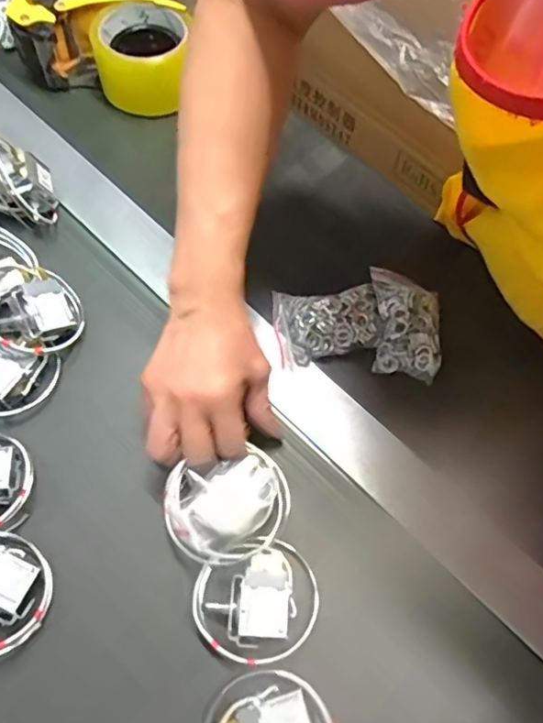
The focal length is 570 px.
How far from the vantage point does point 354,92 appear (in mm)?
680

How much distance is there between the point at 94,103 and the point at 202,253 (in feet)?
0.987

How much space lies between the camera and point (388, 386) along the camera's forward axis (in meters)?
0.504

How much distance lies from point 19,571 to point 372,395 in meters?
0.310

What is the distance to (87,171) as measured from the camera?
55.4 cm

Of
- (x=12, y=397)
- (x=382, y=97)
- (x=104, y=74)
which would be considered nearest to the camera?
(x=12, y=397)

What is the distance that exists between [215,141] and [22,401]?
242 mm

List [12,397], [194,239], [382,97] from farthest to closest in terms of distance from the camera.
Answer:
[382,97] > [12,397] > [194,239]

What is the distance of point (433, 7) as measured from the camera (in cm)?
53.1

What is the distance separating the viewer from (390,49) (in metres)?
0.570

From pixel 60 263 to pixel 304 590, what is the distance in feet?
1.163

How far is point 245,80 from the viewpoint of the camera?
376mm

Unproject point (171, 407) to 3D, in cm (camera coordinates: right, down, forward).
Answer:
(-6.6, 3.1, 38.0)

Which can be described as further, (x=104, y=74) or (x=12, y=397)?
(x=104, y=74)

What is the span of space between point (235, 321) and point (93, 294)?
0.208m

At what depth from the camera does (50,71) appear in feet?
1.889

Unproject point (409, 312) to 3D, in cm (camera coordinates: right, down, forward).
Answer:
(11.1, -3.9, 46.0)

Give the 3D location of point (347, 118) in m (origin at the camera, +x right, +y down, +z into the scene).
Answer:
(0.091, -0.292, 0.702)

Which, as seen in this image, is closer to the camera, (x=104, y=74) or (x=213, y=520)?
(x=213, y=520)

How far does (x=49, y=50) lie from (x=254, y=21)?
0.983 ft

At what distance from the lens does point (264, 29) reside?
0.370 m

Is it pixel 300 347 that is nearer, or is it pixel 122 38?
pixel 300 347

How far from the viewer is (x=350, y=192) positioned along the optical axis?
0.550 m
